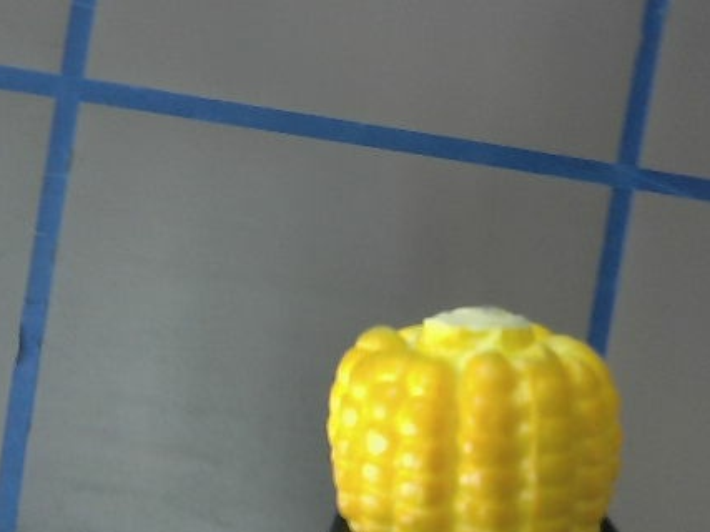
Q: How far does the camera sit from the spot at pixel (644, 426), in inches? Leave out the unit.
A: 13.1
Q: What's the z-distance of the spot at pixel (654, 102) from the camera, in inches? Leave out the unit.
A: 12.7
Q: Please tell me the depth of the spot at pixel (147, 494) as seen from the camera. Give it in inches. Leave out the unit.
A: 13.2
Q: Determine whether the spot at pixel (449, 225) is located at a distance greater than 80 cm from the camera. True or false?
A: false
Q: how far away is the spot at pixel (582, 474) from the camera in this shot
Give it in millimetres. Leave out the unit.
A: 115
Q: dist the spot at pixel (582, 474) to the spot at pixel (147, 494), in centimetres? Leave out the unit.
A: 26.0
